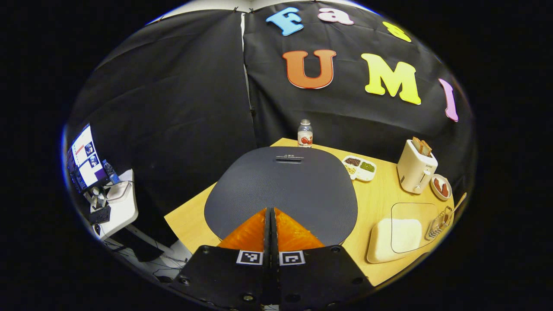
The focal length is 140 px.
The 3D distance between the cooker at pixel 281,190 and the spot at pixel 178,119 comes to 75.3 centimeters.
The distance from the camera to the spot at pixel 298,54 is 54.2 centimeters.
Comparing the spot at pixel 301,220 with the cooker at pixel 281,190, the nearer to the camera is the spot at pixel 301,220.
